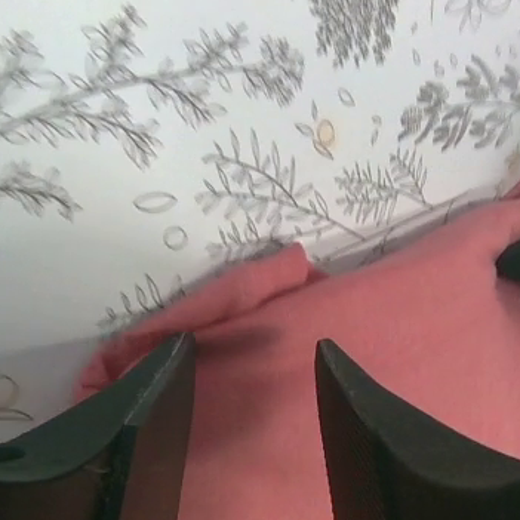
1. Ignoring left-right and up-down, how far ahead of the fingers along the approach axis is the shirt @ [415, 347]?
around 1.3 inches
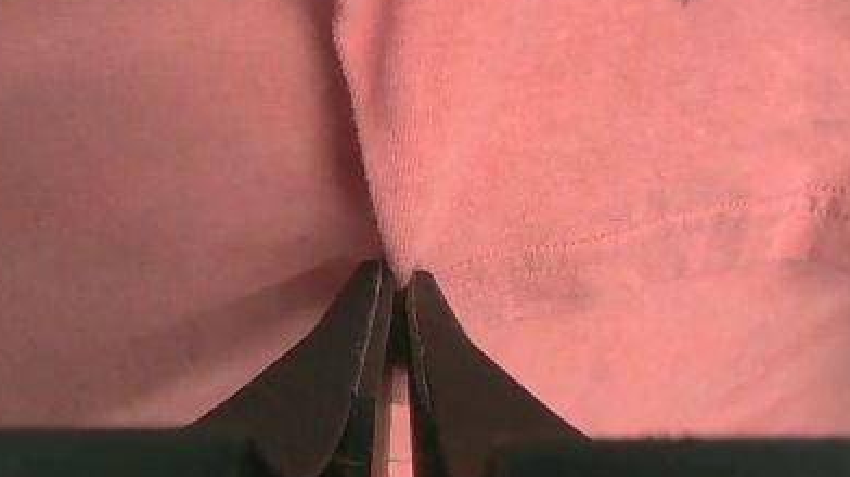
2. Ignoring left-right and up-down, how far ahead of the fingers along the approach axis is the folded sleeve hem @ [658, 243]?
around 1.0 inches
